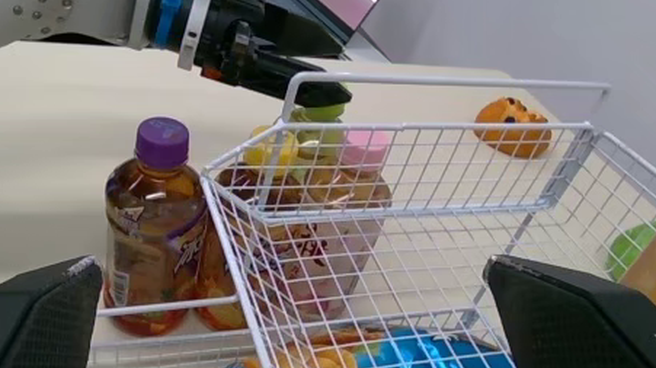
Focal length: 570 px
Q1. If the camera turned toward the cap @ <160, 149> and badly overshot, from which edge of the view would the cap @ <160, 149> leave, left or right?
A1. Right

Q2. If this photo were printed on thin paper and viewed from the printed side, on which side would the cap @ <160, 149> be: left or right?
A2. Left

